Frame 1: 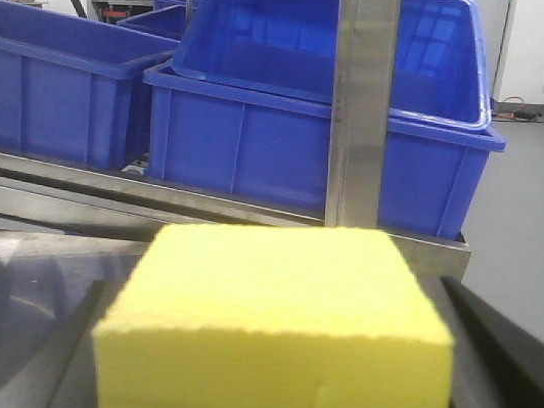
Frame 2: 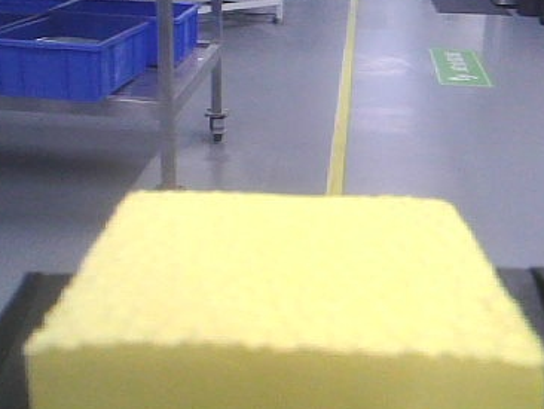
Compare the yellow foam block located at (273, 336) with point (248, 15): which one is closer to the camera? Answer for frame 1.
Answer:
The yellow foam block located at (273, 336)
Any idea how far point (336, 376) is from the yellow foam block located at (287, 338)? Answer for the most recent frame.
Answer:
0.006m
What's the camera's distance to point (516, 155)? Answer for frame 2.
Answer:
2.715m
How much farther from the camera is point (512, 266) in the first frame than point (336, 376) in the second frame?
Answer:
2.018m
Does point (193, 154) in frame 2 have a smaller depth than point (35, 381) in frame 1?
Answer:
No
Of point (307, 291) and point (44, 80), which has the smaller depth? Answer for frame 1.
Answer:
Point (307, 291)
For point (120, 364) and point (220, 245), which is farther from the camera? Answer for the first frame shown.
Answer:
Point (220, 245)
